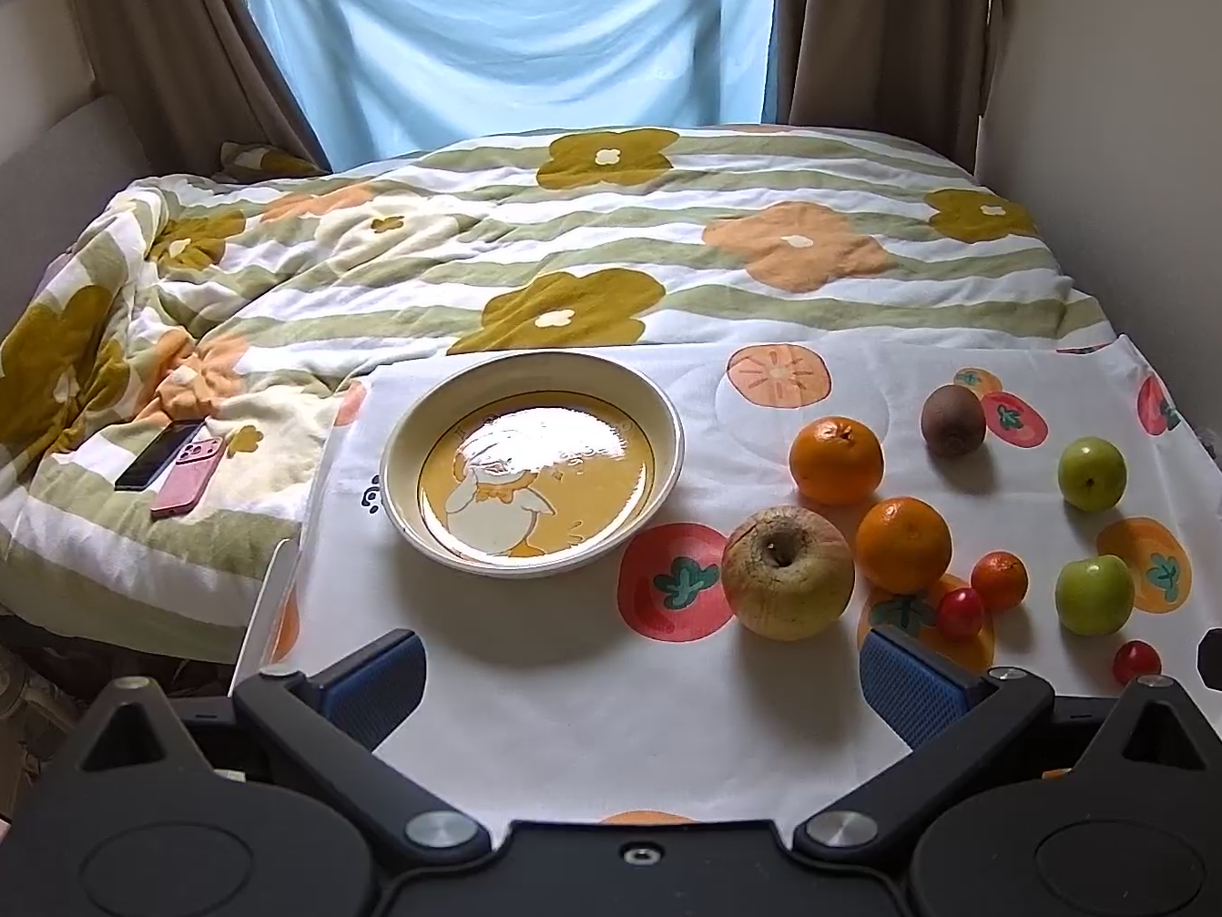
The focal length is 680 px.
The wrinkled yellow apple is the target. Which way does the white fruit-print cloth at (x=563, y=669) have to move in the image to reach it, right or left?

right

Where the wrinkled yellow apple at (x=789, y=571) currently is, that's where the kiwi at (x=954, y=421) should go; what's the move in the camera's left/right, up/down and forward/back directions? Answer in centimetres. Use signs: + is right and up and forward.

[-14.6, -8.9, -10.3]

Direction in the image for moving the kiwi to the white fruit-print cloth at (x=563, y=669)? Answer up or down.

down

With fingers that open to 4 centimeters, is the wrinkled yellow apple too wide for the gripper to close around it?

yes

